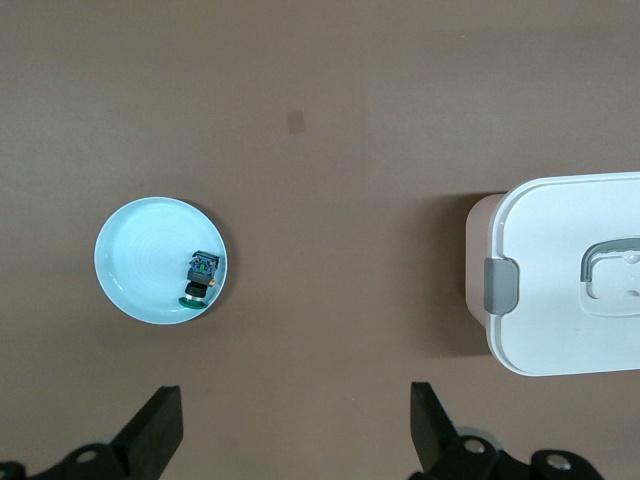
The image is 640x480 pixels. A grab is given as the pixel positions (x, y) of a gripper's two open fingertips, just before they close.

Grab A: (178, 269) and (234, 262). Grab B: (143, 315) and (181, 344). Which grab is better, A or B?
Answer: A

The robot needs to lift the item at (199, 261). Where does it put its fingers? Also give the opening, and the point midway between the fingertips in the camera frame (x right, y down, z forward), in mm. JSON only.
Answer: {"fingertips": [[179, 289], [198, 321]], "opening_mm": 55, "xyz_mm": [-197, 90, 570]}

